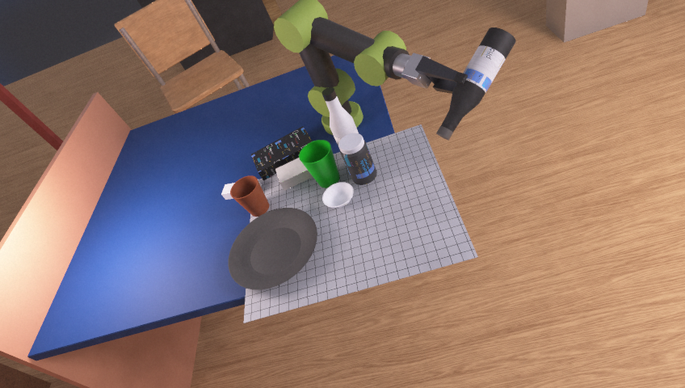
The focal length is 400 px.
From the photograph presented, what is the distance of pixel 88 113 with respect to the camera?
57.76 inches

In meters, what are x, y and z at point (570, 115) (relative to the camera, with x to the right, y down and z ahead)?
(1.033, -0.357, 1.833)

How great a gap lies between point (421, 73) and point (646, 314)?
103.0cm

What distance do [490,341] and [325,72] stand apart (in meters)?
0.988

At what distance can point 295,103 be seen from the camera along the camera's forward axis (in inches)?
54.46

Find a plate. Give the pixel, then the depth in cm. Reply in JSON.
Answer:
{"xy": [272, 248], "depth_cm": 97.3}

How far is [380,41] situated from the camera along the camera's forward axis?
0.982m

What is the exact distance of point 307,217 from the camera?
3.210ft

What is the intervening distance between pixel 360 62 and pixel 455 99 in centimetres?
28.6

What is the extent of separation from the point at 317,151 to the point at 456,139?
3.677ft

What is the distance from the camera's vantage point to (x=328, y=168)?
1002mm

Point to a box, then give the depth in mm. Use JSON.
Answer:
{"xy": [280, 152], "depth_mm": 1164}

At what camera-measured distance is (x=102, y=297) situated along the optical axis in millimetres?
1063

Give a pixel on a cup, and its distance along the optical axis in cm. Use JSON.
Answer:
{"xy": [254, 199], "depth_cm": 101.8}

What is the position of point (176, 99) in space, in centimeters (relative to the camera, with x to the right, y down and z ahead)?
(-90.6, -51.4, 221.0)

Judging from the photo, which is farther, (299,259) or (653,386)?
(653,386)

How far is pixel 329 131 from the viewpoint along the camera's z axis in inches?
46.70

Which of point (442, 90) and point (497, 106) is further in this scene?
point (497, 106)

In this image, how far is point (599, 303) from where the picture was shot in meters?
1.282

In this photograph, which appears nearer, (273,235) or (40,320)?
(273,235)
